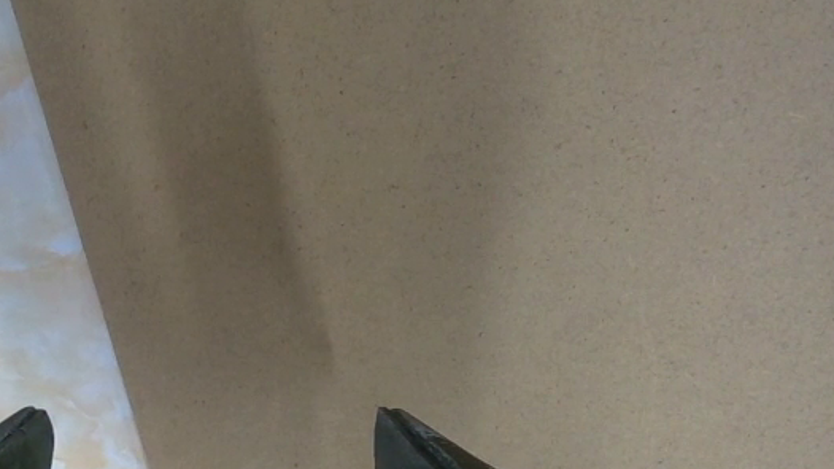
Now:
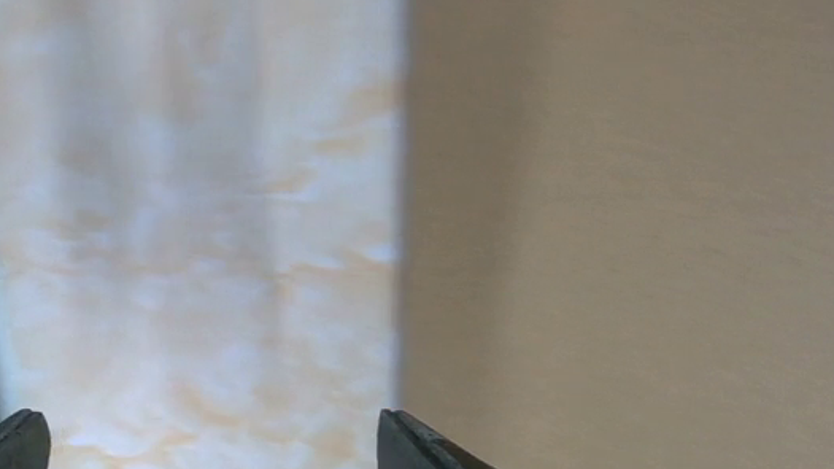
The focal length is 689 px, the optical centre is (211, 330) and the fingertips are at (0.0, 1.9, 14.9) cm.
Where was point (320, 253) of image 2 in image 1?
[3, 255]
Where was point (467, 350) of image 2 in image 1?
[181, 337]
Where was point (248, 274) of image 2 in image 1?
out of view
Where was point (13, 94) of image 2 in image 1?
out of view
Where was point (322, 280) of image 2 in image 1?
[15, 283]
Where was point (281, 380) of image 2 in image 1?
[11, 397]
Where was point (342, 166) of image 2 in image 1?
out of view
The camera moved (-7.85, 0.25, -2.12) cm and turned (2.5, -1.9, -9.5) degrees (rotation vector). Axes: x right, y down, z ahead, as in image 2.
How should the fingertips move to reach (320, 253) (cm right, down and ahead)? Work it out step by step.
Match in image 1: (3, 255)
Lens distortion: small
Without the rotation = (3, 255) rotated by (-2.5, 1.9, 9.5) degrees = (41, 255)
Disparity in x = 41 - 320 = -279 px
Pixels from centre = 41 - 211 = -170 px
Depth = (focal length * move right - pixels from centre * move ahead) / disparity = (689 * (-7.85) - (-170) * (-2.12)) / (-279) = (-5408.65 - 360.4) / (-279) = -5769.05 / (-279) = 20.7 cm
Right of the camera = (x - centre x) * depth / focal length = (320 - 211) * 20.7 / 689 = 3.3 cm
Down from the camera = (y - centre y) * depth / focal length = (253 - 330) * 20.7 / 689 = -2.3 cm
Offset = (right, down, depth) - fingertips = (3.3, -2.3, 20.7) - (0.0, 1.9, 14.9) = (3.3, -4.2, 5.8) cm
Between the fingers? no
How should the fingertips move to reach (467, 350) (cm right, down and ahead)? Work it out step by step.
Match in image 1: (181, 337)
Lens distortion: small
Without the rotation = (181, 337) rotated by (-2.5, 1.9, 9.5) degrees = (201, 364)
Disparity in x = 201 - 467 = -266 px
Pixels from centre = 201 - 211 = -10 px
Depth = (focal length * move right - pixels from centre * move ahead) / disparity = (689 * (-7.85) - (-10) * (-2.12)) / (-266) = (-5408.65 - 21.2) / (-266) = -5429.85 / (-266) = 20.4 cm
Right of the camera = (x - centre x) * depth / focal length = (467 - 211) * 20.4 / 689 = 7.6 cm
Down from the camera = (y - centre y) * depth / focal length = (350 - 330) * 20.4 / 689 = 0.6 cm
Offset = (right, down, depth) - fingertips = (7.6, 0.6, 20.4) - (0.0, 1.9, 14.9) = (7.6, -1.3, 5.5) cm
Between the fingers? no
